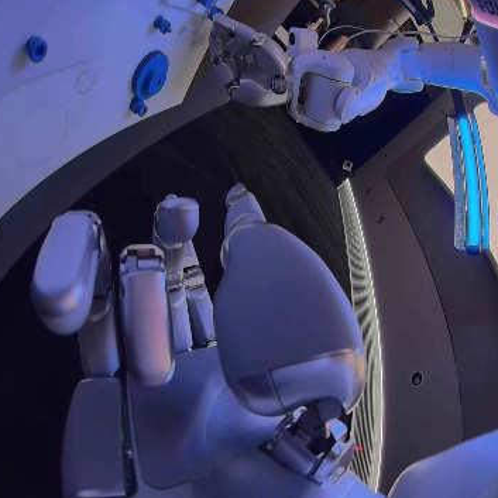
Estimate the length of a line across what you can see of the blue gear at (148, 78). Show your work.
Real size ≈ 5.9 cm
Opposite edges: (139, 97), (162, 52)
Size in the image = sqrt((162 - 139)^2 + (97 - 52)^2) = 51 px
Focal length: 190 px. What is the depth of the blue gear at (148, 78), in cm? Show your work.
Depth = focal length * real size / size in the image = 190 * 5.9 / 51 = 22.0 cm
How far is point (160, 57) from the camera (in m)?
0.20
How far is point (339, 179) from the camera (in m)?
2.89
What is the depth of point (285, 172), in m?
1.56
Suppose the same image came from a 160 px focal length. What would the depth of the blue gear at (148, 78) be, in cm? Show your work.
Depth = focal length * real size / size in the image = 160 * 5.9 / 51 = 18.5 cm
